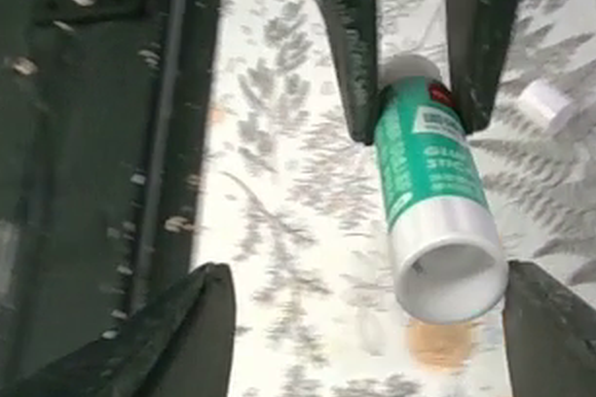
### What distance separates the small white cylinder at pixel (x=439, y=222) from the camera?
I'd estimate 5.6 in.

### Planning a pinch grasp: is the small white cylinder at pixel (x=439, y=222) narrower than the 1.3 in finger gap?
yes

